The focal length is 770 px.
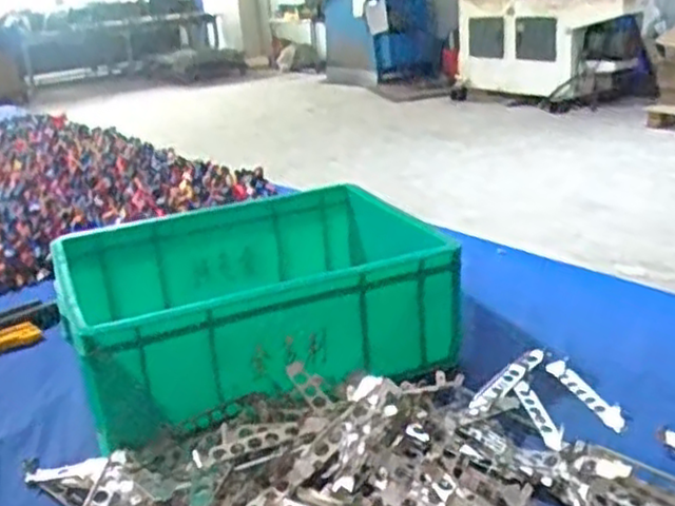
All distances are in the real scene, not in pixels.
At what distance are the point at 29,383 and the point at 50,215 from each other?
0.63 metres

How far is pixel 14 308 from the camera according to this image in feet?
3.61

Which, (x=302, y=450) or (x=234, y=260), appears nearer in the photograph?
(x=302, y=450)

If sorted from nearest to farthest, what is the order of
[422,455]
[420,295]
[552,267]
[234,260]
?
[422,455] → [420,295] → [234,260] → [552,267]

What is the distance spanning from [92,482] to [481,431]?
1.190 feet

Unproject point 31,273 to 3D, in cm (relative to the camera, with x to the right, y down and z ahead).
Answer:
(-53.2, 3.6, 133.7)

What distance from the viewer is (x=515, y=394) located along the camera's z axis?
2.594ft

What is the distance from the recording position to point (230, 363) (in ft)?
2.53

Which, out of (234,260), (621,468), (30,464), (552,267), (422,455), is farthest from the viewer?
(552,267)

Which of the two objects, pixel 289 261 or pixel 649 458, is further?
pixel 289 261

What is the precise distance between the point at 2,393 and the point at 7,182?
99.2 cm

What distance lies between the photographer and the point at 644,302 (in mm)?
1037

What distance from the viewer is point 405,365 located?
85.5cm

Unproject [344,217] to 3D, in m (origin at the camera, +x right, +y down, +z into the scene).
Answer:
(0.010, -0.050, 1.090)

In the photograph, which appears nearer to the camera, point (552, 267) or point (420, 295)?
point (420, 295)

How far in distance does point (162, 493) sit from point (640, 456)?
422 mm

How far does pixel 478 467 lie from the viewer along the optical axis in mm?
676

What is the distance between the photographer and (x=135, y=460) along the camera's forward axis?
0.72 meters

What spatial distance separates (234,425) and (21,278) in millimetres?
765

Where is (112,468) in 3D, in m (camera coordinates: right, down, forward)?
(-0.209, 0.200, 0.714)

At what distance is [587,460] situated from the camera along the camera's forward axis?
2.008 feet

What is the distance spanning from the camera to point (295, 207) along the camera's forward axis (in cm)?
107.2

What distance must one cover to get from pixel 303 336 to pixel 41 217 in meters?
0.89
